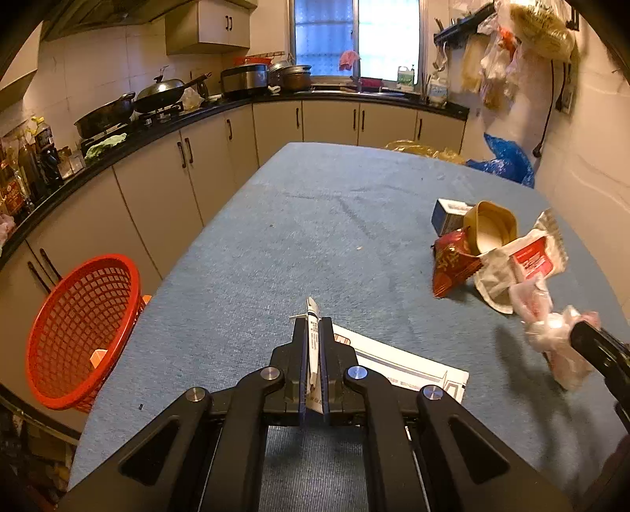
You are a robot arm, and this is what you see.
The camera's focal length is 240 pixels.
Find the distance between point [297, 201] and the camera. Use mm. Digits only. 309
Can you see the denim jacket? No.
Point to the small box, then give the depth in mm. [447, 215], 238 mm
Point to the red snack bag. [453, 268]
